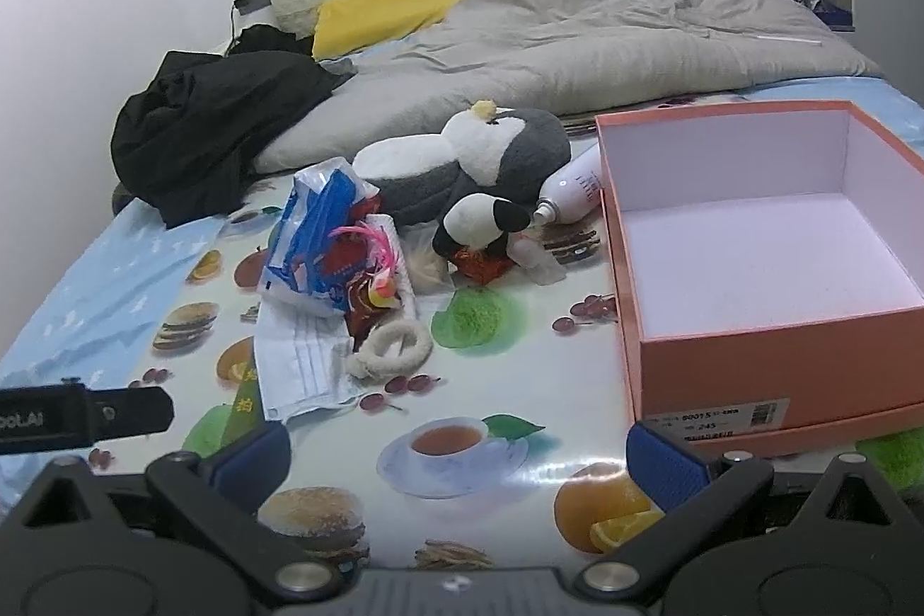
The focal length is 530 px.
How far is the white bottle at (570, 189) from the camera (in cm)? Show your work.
Physical size: about 5.8 cm
Edges: (557, 171), (588, 213)
Size in the image = sqrt((588 - 557)^2 + (213 - 171)^2) = 52 px
Distance from the camera = focal length * physical size / size in the image = 530 * 5.8 / 52 = 59.1 cm
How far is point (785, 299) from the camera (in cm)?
40.4
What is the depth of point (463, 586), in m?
0.055
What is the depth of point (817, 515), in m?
0.060
